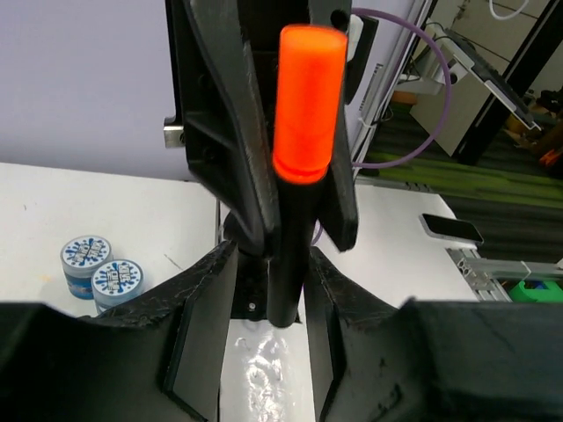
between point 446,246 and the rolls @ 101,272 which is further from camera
Point 446,246
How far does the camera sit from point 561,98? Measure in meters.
3.652 m
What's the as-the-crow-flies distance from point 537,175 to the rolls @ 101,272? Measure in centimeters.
424.5 cm
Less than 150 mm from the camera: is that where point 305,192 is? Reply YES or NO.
YES
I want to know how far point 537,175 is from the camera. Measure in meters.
3.535 m
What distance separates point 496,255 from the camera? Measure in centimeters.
231.0 cm
